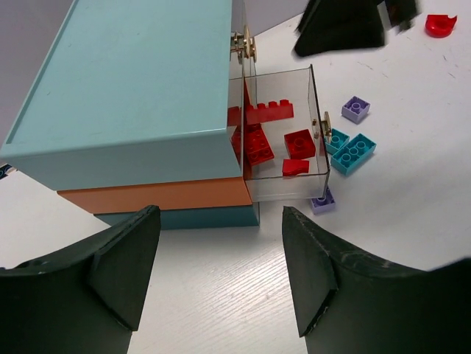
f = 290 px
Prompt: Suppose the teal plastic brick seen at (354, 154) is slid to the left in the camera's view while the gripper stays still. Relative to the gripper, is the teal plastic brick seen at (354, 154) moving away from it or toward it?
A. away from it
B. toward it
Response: B

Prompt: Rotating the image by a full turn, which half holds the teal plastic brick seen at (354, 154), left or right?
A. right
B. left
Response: A

